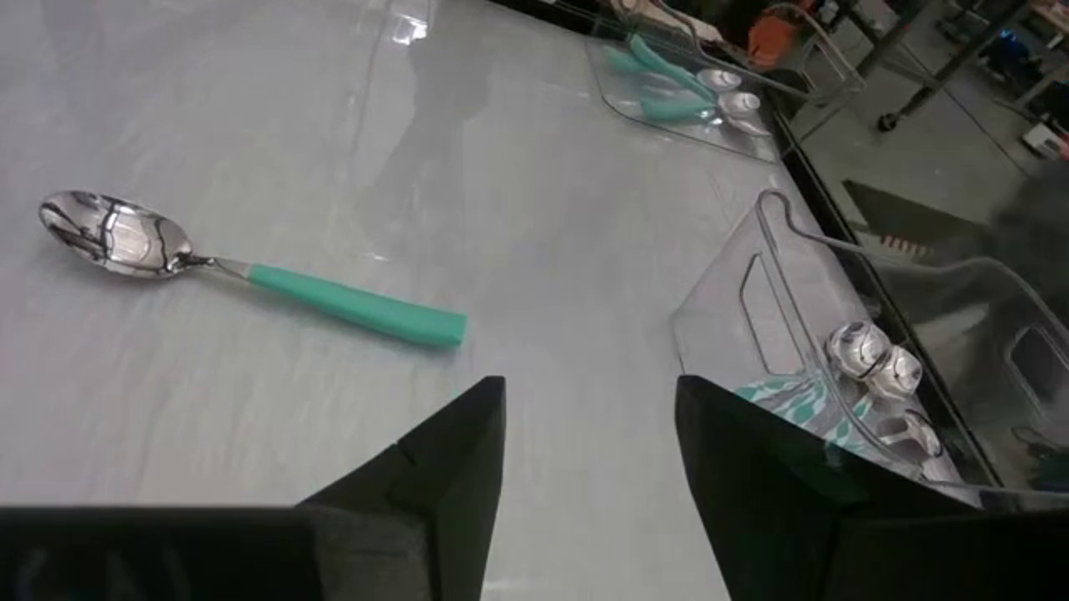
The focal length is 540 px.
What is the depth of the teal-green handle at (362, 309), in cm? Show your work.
True span ~ 10.7 cm
Opposite edges: (250, 281), (464, 335)
Span in the image = sqrt((464 - 250)**2 + (335 - 281)**2) = 221 px
Depth = focal length * true span / span in the image = 540 * 10.7 / 221 = 26.1 cm
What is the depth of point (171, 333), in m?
0.241
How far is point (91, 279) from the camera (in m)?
0.241
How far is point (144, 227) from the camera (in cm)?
25.1
